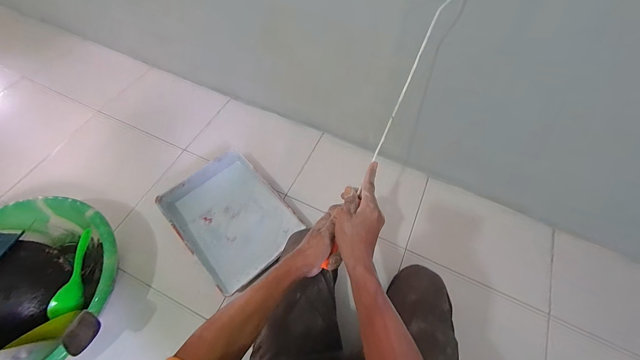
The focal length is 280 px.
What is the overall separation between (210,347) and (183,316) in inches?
15.16

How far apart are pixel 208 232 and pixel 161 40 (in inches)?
32.45

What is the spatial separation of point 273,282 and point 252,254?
0.338 m

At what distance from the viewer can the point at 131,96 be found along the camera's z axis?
1.148 m

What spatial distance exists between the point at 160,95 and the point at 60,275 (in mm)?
797

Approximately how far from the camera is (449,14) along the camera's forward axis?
0.539 meters

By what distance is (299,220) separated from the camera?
79.1cm

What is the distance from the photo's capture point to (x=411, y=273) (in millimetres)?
676

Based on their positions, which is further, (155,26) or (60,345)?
(155,26)

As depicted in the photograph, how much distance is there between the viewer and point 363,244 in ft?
1.410

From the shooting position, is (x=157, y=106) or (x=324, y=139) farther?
(x=157, y=106)

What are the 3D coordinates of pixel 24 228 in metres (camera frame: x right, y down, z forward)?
(-0.771, 0.127, 0.723)

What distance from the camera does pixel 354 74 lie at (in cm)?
88.9

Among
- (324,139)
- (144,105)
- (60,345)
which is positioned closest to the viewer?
(60,345)

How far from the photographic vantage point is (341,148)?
3.385ft

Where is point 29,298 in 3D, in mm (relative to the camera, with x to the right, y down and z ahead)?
(-649, 265, 618)

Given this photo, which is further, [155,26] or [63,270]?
[155,26]

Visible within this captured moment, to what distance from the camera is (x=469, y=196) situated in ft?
2.879

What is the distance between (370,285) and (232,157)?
2.160 ft

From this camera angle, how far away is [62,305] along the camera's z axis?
0.661 metres

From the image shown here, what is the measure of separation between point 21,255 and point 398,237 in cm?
95.2

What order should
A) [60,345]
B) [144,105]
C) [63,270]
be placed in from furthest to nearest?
[144,105] → [63,270] → [60,345]

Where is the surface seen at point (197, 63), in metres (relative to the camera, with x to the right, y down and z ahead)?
(-0.532, -0.505, 1.198)
